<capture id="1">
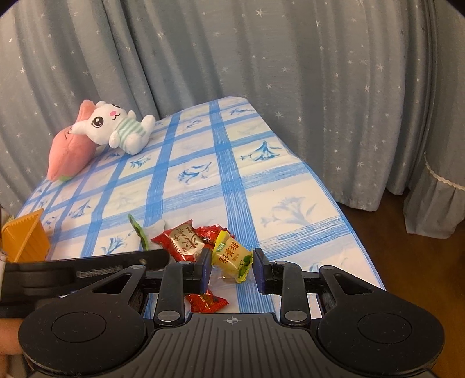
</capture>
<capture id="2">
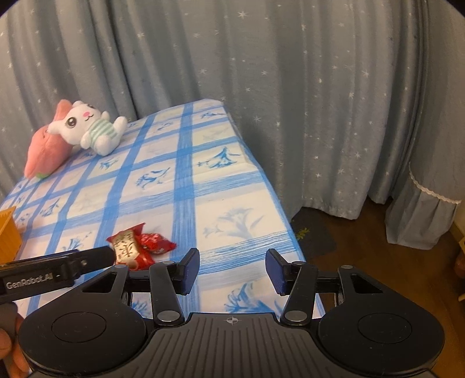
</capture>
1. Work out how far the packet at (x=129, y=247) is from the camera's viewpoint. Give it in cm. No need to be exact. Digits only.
20
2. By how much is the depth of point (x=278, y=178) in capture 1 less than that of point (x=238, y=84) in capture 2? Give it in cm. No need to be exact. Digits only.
37
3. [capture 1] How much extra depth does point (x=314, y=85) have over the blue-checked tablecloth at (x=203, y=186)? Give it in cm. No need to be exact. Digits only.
39
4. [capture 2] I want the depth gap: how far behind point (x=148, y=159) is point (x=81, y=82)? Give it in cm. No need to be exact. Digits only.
10
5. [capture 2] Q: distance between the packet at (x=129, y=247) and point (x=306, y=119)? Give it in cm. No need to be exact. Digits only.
86
